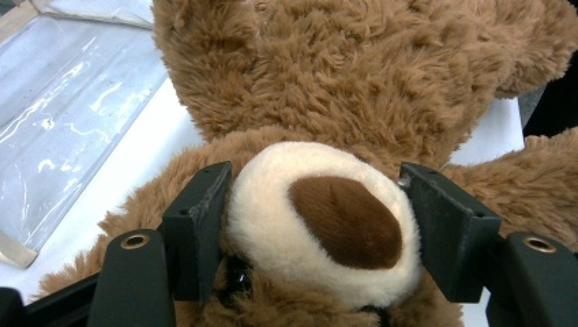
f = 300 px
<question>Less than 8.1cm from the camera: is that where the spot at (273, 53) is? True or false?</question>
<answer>false</answer>
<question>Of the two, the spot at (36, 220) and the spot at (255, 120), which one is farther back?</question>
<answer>the spot at (36, 220)</answer>
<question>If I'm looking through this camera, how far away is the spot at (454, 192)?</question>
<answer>7.9cm</answer>
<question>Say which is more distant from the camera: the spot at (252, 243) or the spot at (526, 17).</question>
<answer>the spot at (526, 17)</answer>
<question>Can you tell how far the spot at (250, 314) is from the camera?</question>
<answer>8.0cm</answer>
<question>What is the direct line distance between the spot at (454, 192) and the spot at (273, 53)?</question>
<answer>11.8cm</answer>
